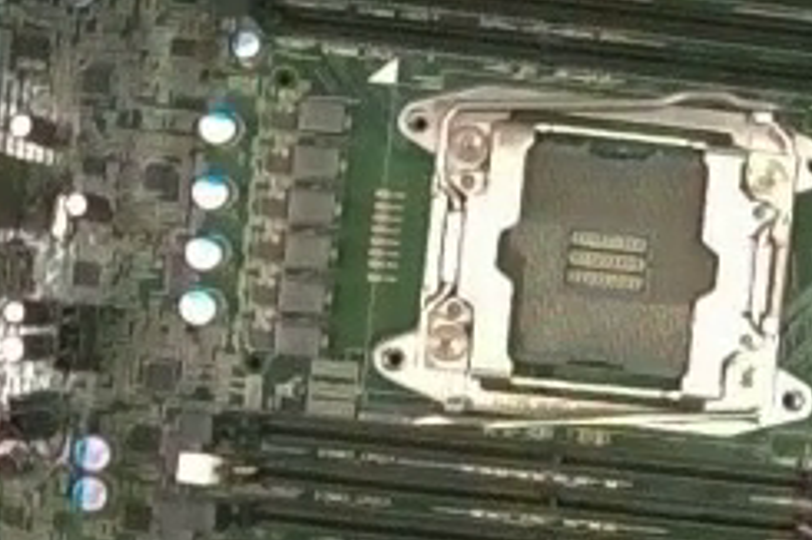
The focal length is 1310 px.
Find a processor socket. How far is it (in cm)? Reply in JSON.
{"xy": [604, 240], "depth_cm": 31.0}
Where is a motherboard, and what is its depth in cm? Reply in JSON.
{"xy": [465, 273], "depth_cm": 30.5}
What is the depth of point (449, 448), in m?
0.310
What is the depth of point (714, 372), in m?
0.309
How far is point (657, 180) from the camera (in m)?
0.310
